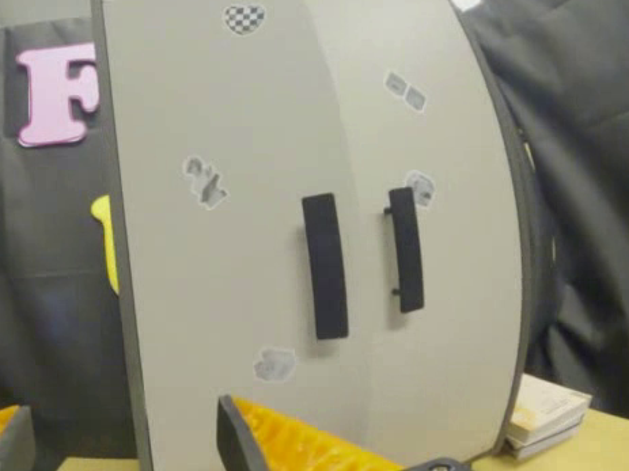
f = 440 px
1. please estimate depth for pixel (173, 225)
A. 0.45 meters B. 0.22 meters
A.
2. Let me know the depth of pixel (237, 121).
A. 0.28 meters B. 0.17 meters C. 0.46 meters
C.
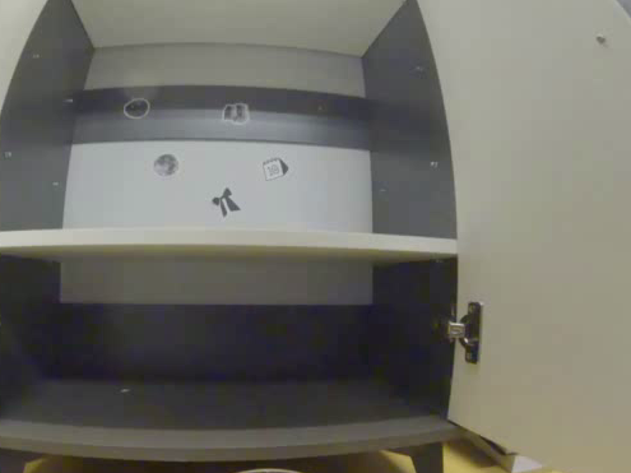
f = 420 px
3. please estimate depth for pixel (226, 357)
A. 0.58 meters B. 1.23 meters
A.
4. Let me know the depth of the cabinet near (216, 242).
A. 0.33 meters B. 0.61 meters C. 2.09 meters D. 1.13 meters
A.
